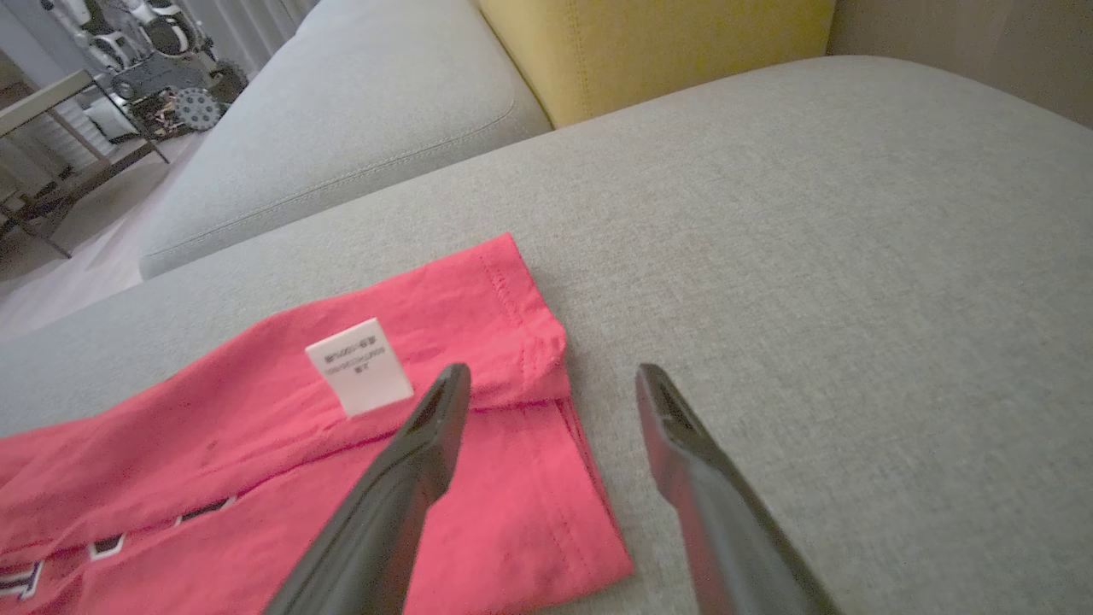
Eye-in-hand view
> Quick one: is the small white tag at column 354, row 360 under 60 millimetres wide?
yes
> Need to know the nearer one: the garment at column 236, row 434 or the small white tag at column 354, row 360.
the small white tag
> How far into the scene is the yellow cushion at column 604, row 54, counting from the camera?
411 millimetres
> How far are the garment at column 236, row 434 and the small white tag at column 354, row 360 from each other?
81 millimetres
